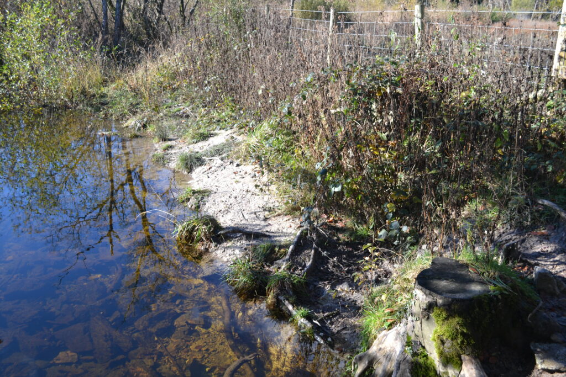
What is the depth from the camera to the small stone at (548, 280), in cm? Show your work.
Opposite edges: (545, 268), (545, 294)
Real size parallel to the image plane ≈ 19.6 cm
Size in pixels = 294 − 268 = 26 px
Focal length ≈ 440 px
Distance = focal length × real size / size in pixels = 440 × 19.6 / 26 = 331.7 cm
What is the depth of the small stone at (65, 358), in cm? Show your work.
Opposite edges: (53, 358), (78, 357)
Real size parallel to the image plane ≈ 21.4 cm
Size in pixels = √((78 − 53)² + (358 − 357)²) = 25 px
Distance = focal length × real size / size in pixels = 440 × 21.4 / 25 = 376.6 cm
